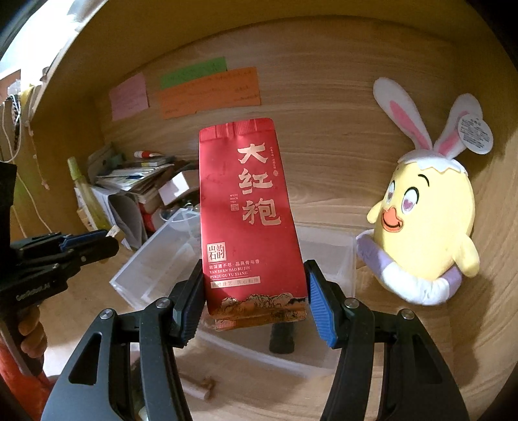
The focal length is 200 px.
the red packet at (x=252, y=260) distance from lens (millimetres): 101
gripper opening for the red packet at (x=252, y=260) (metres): 0.052
